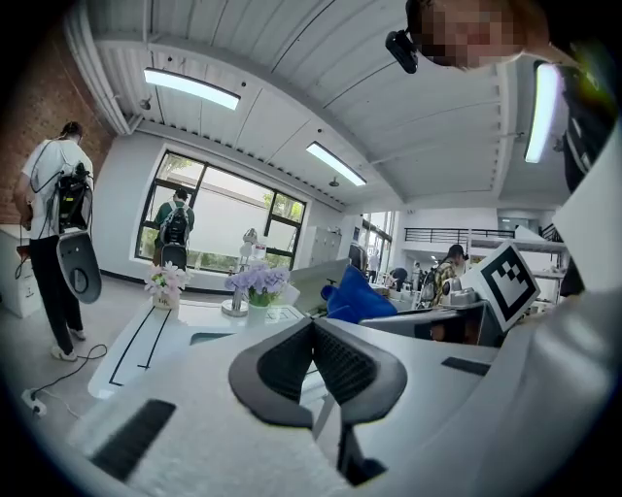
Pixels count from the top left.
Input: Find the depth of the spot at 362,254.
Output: Around 4.43m
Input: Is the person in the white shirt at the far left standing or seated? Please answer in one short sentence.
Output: The person is standing.
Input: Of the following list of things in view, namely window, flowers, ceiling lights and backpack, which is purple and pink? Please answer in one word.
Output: Flowers
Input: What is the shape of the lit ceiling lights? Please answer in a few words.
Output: Long and rectangular
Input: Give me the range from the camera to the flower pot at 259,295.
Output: Around 0.33m
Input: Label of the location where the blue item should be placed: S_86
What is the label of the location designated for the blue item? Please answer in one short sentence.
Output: The designated location is labelled S_86.
